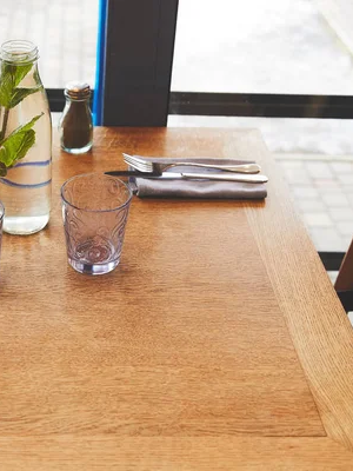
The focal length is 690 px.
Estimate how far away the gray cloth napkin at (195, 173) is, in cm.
112.8
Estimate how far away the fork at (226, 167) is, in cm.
116.7
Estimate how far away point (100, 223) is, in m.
0.948
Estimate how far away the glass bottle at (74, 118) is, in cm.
121.0
